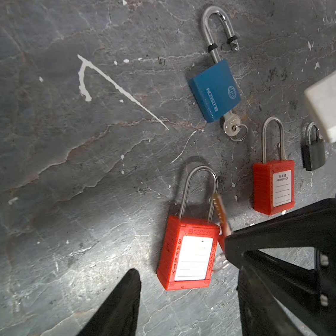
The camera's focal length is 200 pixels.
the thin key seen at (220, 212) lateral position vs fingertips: Right 2.8 cm.
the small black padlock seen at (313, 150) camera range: 23.1 cm.
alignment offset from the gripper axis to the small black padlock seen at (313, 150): Right 14.7 cm; up 0.1 cm.
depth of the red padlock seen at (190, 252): 14.7 cm.
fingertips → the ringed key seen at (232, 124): 12.2 cm.
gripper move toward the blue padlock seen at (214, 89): Right 2.1 cm; up 7.0 cm; forward 10.0 cm.
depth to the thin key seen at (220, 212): 16.8 cm.
